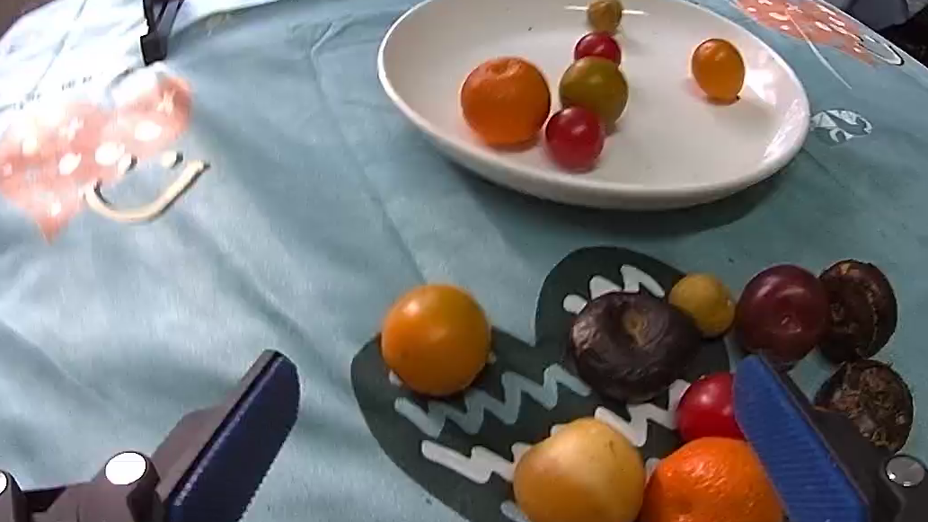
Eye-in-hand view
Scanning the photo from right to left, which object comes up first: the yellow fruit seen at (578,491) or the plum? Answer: the plum
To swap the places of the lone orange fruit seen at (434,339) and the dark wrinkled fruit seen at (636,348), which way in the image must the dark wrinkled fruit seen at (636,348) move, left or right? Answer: left
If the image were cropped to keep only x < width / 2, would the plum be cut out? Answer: yes
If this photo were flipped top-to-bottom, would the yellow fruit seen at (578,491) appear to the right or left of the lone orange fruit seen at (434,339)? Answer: right
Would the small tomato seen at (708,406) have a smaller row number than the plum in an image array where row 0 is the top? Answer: no
